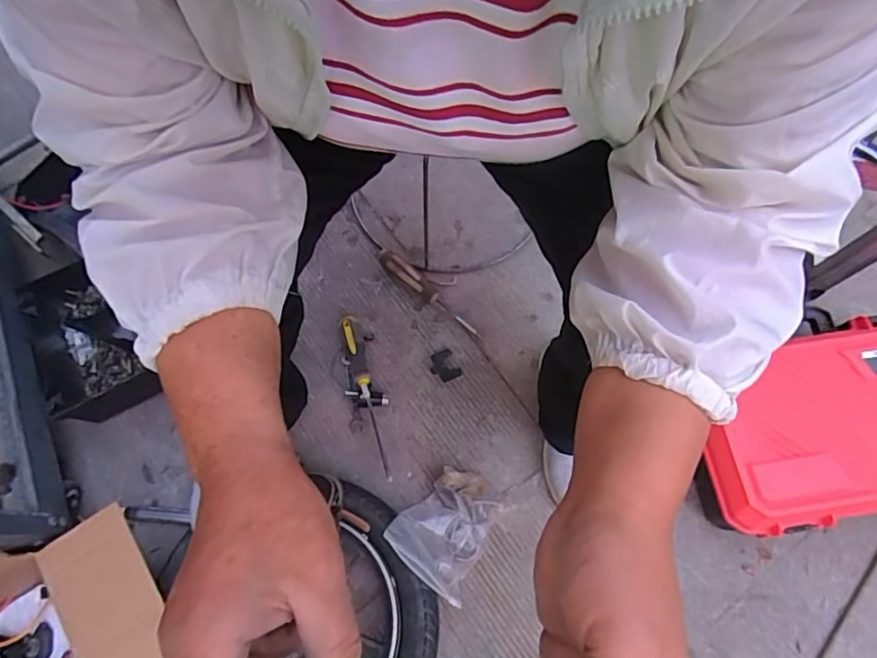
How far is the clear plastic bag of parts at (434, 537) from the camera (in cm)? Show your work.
Opposite edges: (481, 478), (401, 560)
True size parallel to the image plane ≈ 15.6 cm
Apparent size = √((481 - 401)² + (560 - 478)²) = 115 px
Focal length ≈ 550 px
Depth = focal length × true size / apparent size = 550 × 15.6 / 115 = 74.6 cm
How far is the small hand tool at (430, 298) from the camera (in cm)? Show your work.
Opposite edges: (378, 255), (477, 331)
True size parallel to the image plane ≈ 20.2 cm
Apparent size = √((477 - 378)² + (331 - 255)²) = 125 px
Depth = focal length × true size / apparent size = 550 × 20.2 / 125 = 88.9 cm
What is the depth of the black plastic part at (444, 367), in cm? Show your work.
Opposite edges: (435, 351), (451, 381)
True size parallel to the image plane ≈ 5.3 cm
Apparent size = √((451 - 435)² + (381 - 351)²) = 34 px
Depth = focal length × true size / apparent size = 550 × 5.3 / 34 = 85.7 cm
